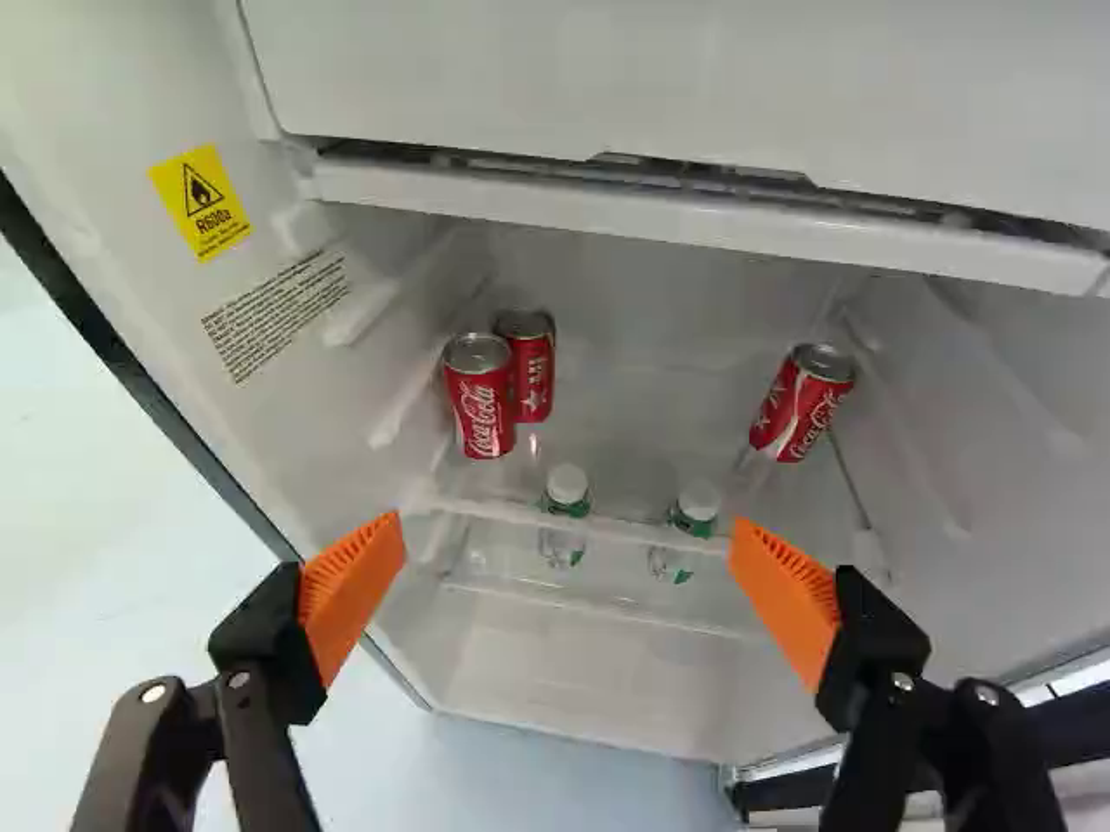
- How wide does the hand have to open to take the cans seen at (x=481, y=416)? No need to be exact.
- About 2 in.
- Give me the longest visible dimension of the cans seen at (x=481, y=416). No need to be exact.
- About 4 in.
